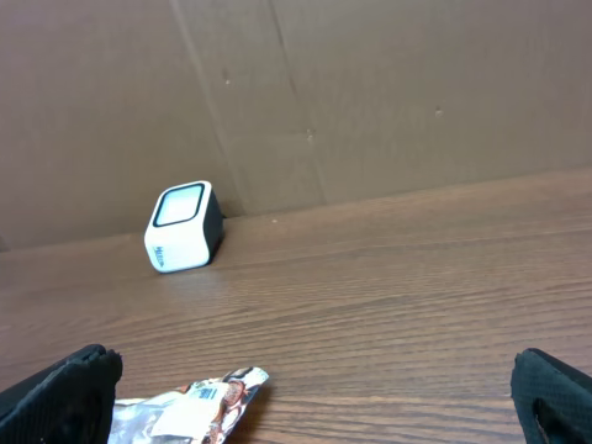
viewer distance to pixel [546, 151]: 0.531 meters
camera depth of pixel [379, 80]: 0.548 meters
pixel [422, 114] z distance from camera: 0.553 meters
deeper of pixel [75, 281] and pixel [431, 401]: Pixel [75, 281]
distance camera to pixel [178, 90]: 0.639 meters
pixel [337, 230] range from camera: 0.566 meters
